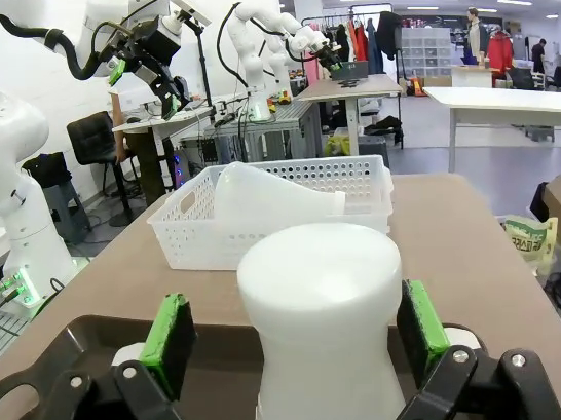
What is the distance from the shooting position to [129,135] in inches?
100.78

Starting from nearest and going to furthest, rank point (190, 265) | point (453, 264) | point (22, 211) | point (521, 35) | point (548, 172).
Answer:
point (453, 264) < point (190, 265) < point (22, 211) < point (548, 172) < point (521, 35)

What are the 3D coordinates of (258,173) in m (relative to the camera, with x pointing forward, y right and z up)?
(0.509, -0.030, 0.051)

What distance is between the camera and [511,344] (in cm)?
26.5

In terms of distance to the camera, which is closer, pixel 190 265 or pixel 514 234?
pixel 190 265

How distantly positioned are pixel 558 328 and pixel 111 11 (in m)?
0.720

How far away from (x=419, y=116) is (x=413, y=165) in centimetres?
106.7

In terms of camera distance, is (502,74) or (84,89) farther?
(502,74)

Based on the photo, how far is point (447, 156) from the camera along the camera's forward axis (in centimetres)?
334.9

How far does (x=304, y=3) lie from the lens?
15.959ft

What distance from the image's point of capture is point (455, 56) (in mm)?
4840

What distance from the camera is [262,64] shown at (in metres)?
2.227

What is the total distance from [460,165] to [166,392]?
3482 mm

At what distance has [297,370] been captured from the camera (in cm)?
12.1

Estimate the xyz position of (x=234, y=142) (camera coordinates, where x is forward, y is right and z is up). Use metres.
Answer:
(2.280, -0.285, 0.420)

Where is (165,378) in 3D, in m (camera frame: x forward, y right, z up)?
(0.107, -0.037, -0.054)

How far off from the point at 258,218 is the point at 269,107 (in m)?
1.992

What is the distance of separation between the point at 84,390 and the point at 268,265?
0.071m

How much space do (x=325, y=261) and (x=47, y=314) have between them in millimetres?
434

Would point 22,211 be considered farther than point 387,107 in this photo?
No

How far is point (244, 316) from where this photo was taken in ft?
1.199

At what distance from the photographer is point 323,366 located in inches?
4.66

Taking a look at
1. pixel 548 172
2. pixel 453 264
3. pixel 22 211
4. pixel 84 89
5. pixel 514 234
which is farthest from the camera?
pixel 84 89
